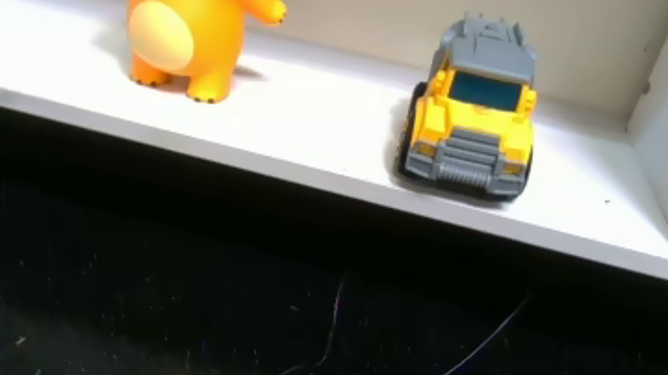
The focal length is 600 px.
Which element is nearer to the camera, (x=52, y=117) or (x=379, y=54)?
(x=52, y=117)

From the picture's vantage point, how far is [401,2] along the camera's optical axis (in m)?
0.45

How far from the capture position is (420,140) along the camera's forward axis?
28.2cm

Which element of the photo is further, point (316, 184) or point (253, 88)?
point (253, 88)

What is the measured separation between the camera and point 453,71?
28.0cm

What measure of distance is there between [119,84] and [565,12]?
29.9cm

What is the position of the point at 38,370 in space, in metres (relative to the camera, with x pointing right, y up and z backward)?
(-0.142, -0.087, -0.277)

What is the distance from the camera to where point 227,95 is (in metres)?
0.36

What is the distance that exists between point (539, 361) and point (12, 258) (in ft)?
1.02

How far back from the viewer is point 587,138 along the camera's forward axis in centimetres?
40.3

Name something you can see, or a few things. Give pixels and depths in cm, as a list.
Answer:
- white shelf (299, 142): 32.6 cm

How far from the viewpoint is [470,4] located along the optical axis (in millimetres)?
442

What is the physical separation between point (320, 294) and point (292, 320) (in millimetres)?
31

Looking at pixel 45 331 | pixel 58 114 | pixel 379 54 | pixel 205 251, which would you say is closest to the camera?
pixel 45 331

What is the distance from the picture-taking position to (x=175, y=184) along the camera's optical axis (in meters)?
0.45

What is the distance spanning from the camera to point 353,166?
1.022ft

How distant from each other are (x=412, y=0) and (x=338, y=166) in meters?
0.20

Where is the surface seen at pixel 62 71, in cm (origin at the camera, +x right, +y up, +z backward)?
(-16.1, 6.8, -35.9)
